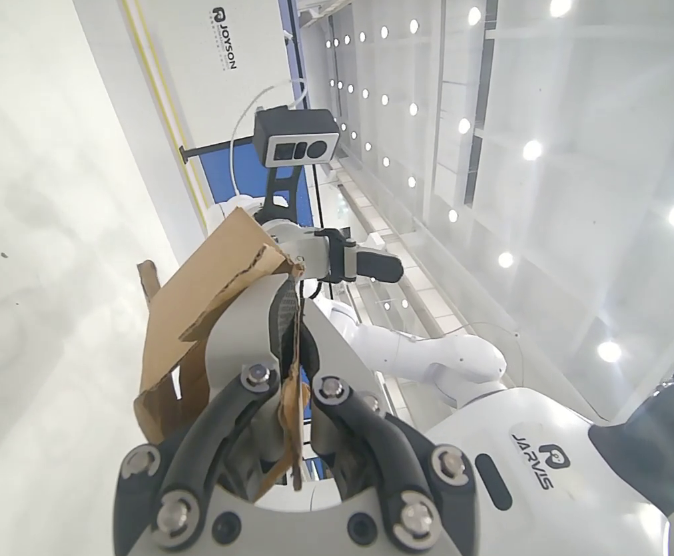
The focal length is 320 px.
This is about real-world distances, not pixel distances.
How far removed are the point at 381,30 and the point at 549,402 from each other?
811.0cm

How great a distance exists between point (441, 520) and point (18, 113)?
44.9 centimetres

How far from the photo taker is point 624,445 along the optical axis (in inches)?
17.51

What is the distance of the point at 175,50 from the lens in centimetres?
235.6

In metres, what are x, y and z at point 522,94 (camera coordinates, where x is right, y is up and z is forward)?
(2.388, 2.359, 4.423)

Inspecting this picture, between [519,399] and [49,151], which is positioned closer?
[49,151]

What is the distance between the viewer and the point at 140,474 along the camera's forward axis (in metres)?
0.061

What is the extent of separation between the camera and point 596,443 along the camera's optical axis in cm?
42.1

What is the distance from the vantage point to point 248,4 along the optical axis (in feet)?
7.531

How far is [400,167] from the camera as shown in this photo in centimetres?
727.6

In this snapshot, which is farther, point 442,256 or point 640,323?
point 442,256

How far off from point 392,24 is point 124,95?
20.551 ft

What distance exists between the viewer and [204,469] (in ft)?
0.200

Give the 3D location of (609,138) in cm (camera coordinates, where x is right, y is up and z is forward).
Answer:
(288.5, 147.3, 360.9)

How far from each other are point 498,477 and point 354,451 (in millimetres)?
423

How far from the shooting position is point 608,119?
3.581 metres

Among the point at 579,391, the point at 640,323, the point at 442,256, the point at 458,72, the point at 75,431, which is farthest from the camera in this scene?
the point at 442,256

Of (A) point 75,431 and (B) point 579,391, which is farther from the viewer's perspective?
(B) point 579,391

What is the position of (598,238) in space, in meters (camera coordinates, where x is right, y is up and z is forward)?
(3.023, 0.462, 3.935)

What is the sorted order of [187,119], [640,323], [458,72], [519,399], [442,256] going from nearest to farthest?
[519,399]
[187,119]
[640,323]
[458,72]
[442,256]

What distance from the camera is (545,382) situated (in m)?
4.738

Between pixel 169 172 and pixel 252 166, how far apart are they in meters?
0.780

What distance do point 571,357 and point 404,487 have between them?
5523 mm
